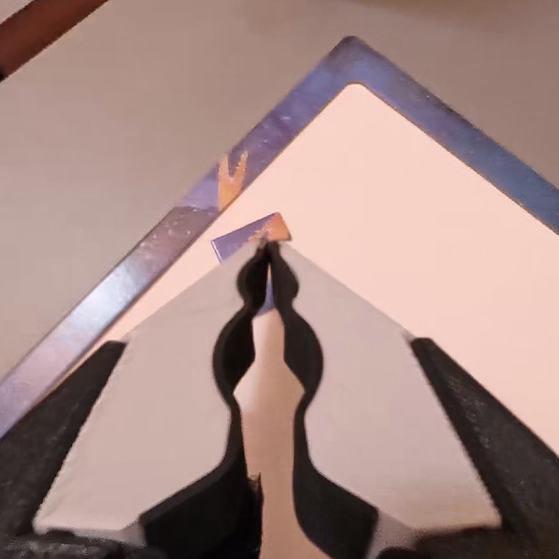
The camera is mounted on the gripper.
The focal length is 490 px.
Depth to point column 398, row 338, please. Roughly is fine. 96 mm
point column 265, row 487 or point column 334, row 304 nearer to camera point column 334, row 304
Give me the direct distance from point column 429, row 407 to point column 334, row 304. Roughly is fine. 32 mm
